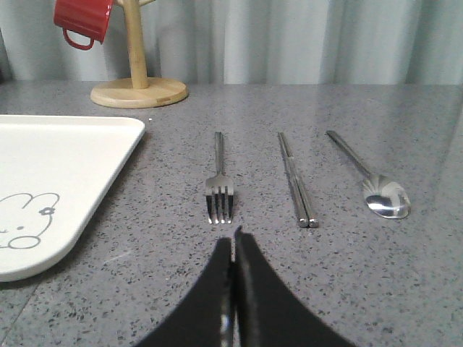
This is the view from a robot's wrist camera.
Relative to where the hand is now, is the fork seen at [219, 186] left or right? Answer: left
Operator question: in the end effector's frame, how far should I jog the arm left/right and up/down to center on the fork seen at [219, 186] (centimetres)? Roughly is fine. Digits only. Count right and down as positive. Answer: [-1, 5]
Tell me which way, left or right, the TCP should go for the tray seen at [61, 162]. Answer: left
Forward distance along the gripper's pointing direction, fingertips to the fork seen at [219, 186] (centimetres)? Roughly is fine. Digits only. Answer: 17
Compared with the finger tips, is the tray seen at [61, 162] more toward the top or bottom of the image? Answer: top
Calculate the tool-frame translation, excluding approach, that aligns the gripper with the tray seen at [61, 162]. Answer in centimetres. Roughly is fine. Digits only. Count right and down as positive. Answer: [-17, 5]
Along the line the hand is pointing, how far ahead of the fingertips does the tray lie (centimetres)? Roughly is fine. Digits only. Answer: 24
